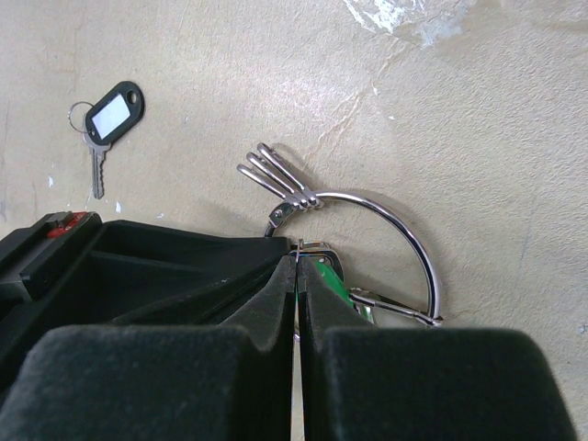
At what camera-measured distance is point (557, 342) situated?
0.128 meters

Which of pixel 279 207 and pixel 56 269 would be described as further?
pixel 279 207

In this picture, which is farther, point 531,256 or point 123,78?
point 123,78

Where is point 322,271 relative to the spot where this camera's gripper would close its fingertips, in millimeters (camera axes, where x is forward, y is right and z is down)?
(1, 10, 3)

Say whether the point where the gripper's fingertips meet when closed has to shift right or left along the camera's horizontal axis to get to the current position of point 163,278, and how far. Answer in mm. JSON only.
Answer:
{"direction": "left", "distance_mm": 52}

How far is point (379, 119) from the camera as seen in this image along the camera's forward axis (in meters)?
0.138

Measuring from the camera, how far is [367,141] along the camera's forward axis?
143 mm

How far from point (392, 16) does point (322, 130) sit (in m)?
0.048

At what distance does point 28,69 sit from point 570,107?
29.7cm

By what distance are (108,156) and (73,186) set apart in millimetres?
46

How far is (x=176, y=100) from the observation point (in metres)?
0.182

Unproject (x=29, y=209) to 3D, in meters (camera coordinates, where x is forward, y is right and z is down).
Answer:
(0.274, -0.208, -0.013)

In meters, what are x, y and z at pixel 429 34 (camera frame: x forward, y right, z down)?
(0.124, 0.045, -0.066)

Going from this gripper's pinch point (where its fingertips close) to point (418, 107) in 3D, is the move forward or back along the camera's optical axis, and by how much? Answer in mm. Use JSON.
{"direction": "back", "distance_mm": 19}

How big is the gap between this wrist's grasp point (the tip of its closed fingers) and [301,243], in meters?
0.018

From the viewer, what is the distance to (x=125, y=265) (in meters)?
0.138

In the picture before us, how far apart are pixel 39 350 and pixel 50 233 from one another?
0.124 meters

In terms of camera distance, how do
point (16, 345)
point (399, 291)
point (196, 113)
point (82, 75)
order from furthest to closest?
point (82, 75) > point (196, 113) > point (399, 291) > point (16, 345)

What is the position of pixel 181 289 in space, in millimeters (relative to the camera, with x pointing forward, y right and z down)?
(137, -45, 25)

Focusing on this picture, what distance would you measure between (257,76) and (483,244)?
116 millimetres

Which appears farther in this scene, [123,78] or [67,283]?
[123,78]

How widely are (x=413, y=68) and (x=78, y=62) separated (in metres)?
0.194

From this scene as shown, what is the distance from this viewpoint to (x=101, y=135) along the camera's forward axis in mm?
209

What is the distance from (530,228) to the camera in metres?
0.123

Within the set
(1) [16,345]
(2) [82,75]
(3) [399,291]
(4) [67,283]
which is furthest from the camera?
(2) [82,75]

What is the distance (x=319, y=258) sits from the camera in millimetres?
161

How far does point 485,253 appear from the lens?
13.2 centimetres
